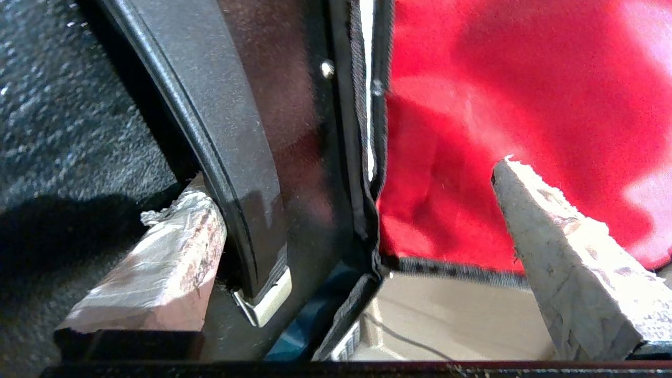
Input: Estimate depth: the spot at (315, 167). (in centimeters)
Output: I'd estimate 17.0cm.
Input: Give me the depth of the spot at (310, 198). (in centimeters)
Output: 17.5cm from the camera.
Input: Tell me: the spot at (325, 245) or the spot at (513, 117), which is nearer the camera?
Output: Closer: the spot at (513, 117)
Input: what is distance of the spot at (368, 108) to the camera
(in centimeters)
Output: It's about 17.2cm away.
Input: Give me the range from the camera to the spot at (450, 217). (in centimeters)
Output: About 20.9cm from the camera.
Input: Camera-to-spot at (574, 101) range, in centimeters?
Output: I'd estimate 15.5cm.
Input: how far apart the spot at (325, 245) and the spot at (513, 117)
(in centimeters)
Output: 12.4cm
